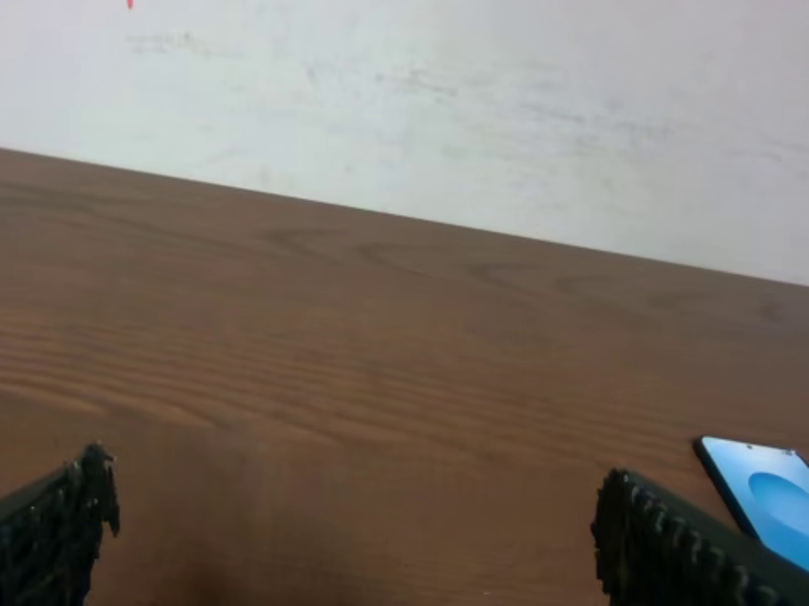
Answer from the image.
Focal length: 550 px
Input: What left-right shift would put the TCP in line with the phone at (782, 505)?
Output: 0.263 m to the right
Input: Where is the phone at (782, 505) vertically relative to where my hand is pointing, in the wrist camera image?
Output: 0.186 m down
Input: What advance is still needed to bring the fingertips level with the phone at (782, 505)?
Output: ~0.174 m
